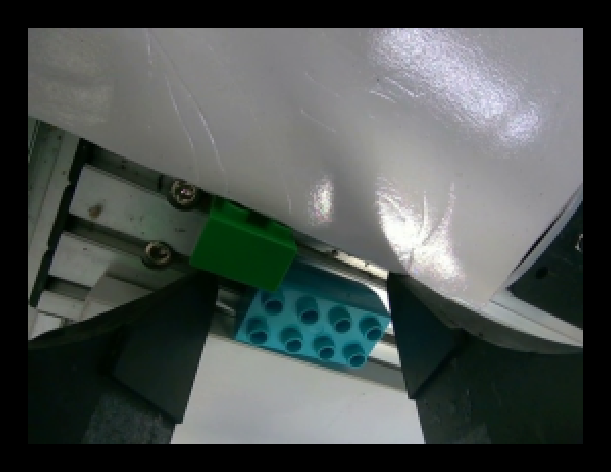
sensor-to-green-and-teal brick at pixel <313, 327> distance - 5.8 inches
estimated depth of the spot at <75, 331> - 3.1 inches
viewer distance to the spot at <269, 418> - 6.6 inches
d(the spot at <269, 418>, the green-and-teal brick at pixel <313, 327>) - 2.4 inches
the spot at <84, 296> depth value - 5.7 inches
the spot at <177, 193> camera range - 5.3 inches
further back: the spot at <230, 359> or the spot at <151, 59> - the spot at <230, 359>
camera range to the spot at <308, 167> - 4.3 inches
